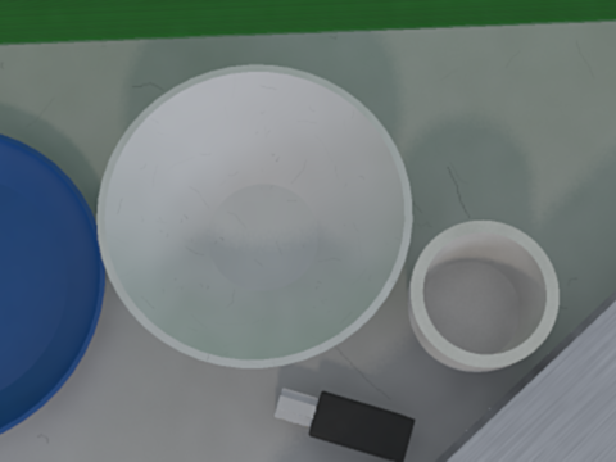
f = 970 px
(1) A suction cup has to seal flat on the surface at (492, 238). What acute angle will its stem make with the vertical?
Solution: ~87°
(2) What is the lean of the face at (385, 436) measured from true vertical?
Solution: ~90°
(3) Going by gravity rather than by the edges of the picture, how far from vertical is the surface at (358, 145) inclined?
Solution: ~36°
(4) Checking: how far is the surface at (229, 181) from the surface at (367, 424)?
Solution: ~0.11 meters
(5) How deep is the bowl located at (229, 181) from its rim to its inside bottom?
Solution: ~0.04 meters
